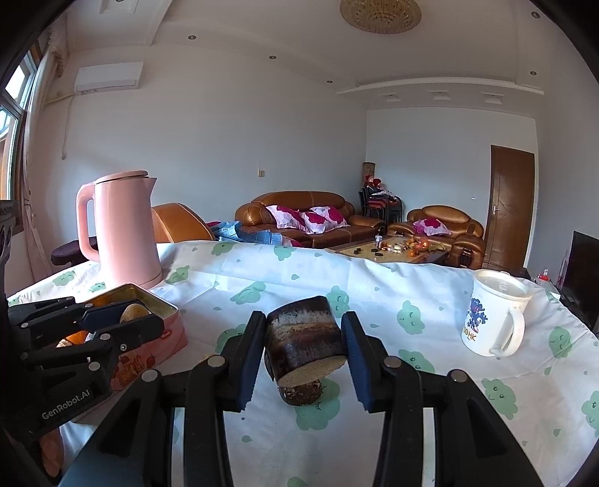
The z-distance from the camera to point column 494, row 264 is 2.9 m.
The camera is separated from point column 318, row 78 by 2.9 m.
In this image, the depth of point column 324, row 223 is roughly 2.8 m.
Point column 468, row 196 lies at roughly 3.1 m from the camera.
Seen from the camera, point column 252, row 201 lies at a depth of 2.9 m.
